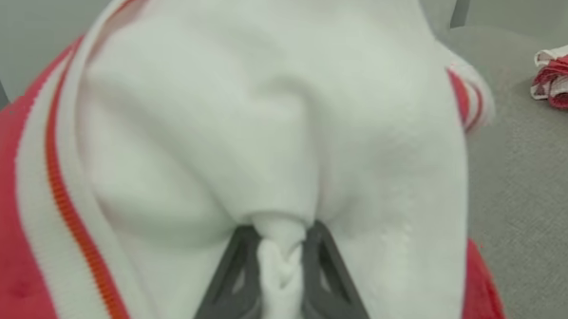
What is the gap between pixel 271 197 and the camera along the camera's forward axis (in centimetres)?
9.3

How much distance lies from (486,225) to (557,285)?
0.061 metres

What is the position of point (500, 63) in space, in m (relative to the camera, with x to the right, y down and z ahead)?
(0.248, -0.110, 0.558)

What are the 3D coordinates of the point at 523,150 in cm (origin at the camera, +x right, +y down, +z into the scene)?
(21.2, -0.7, 42.3)

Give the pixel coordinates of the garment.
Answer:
(269, 92)

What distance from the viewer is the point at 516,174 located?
0.396m

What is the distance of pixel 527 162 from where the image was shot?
0.410 metres

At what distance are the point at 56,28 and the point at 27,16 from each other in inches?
1.39

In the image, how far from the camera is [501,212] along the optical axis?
0.360 metres

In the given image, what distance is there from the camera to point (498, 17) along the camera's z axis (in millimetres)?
1767

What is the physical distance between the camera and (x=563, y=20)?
1.786 metres

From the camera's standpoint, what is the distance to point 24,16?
0.525 m

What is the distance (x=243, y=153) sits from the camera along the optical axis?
9.3 cm
